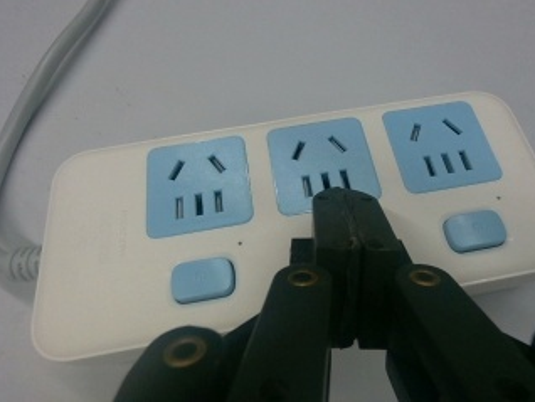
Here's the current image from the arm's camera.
Query: Trimming the picture from its left side, which would disappear sooner: the blue switch button at (473, 229) or the power strip?
Result: the power strip
Query: To centre the power strip in view, should the wrist camera pan right or left?
Result: left
